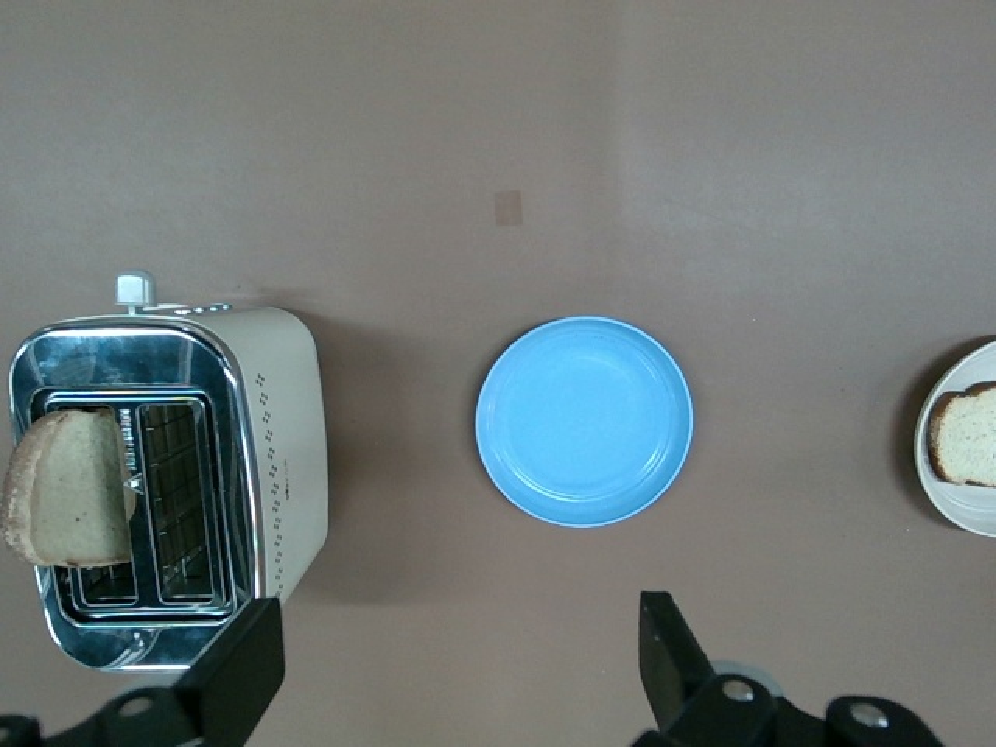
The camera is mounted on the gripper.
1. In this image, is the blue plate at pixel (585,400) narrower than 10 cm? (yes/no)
no
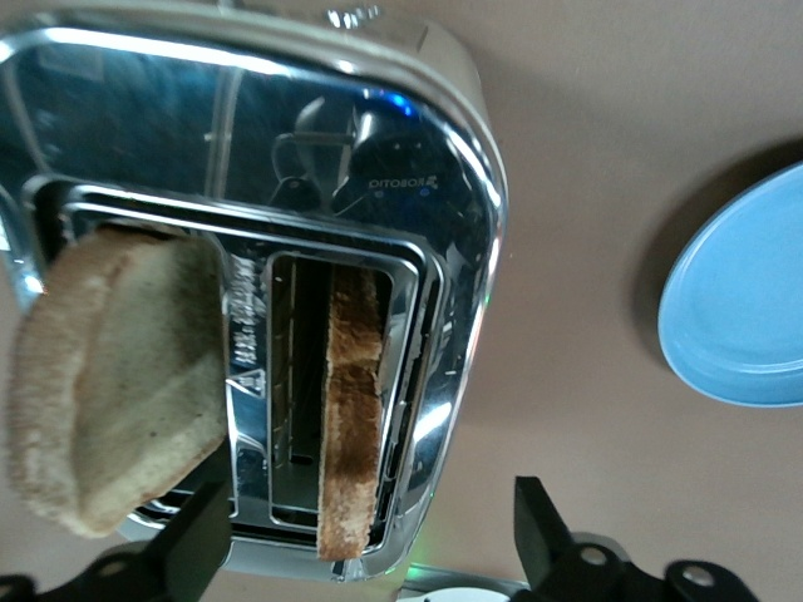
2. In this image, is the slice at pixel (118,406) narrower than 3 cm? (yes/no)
no
